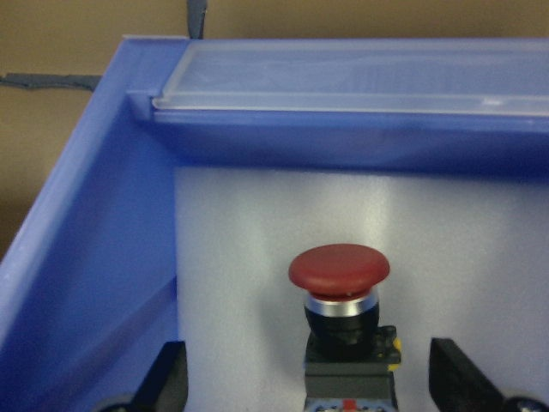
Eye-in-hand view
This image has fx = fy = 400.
What is the real-world size of the red-capped button located at [341, 270] at its longest in m?
Answer:
0.043
